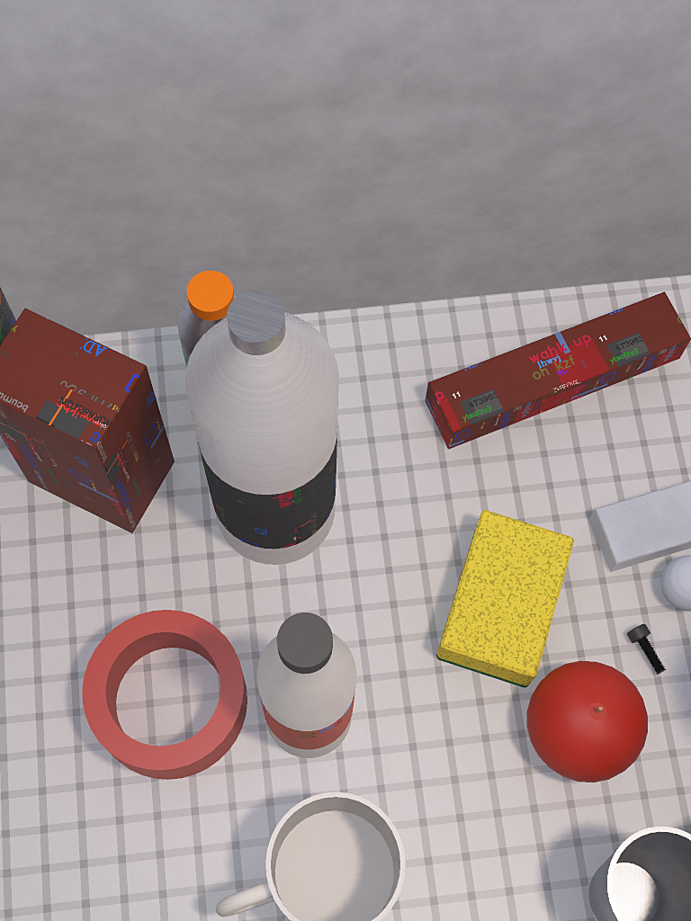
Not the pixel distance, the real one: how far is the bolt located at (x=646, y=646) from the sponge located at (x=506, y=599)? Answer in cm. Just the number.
10.9
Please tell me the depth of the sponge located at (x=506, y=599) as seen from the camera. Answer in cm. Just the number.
91.8
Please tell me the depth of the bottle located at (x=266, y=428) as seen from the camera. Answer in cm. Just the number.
73.9
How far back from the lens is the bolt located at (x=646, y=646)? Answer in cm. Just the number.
94.0
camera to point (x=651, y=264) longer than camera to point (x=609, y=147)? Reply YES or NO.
YES
